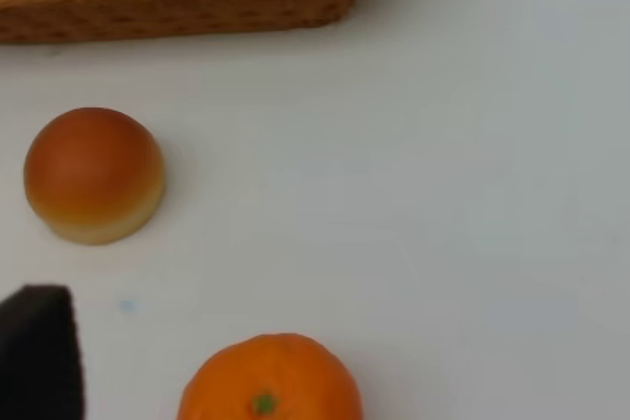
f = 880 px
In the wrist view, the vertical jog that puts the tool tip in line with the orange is 5.8 in down.
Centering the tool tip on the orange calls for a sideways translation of 1.8 in to the left.
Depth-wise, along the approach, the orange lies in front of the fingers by 6.3 in.
